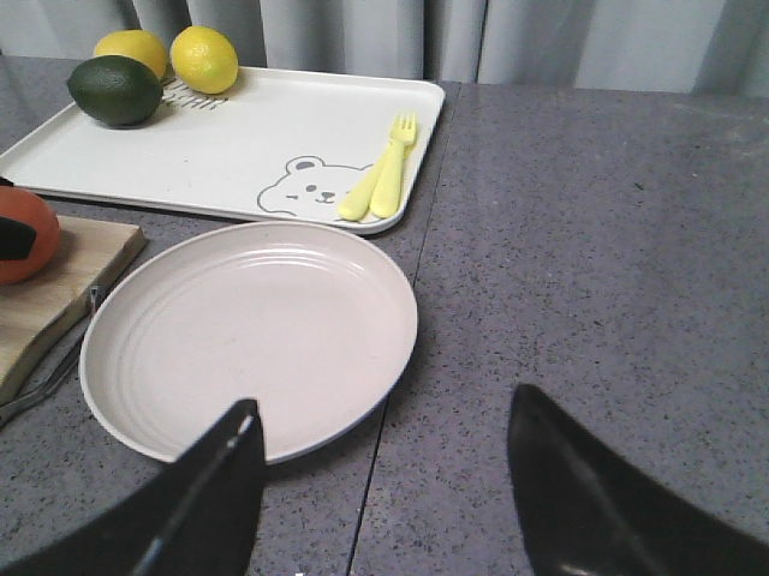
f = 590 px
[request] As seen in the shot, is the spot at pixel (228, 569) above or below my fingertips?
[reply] below
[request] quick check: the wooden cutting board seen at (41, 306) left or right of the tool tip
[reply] left
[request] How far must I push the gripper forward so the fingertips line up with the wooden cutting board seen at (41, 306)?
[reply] roughly 25.6 cm
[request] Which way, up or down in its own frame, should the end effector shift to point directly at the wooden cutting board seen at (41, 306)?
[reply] down
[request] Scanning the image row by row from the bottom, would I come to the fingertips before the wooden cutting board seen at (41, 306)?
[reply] yes
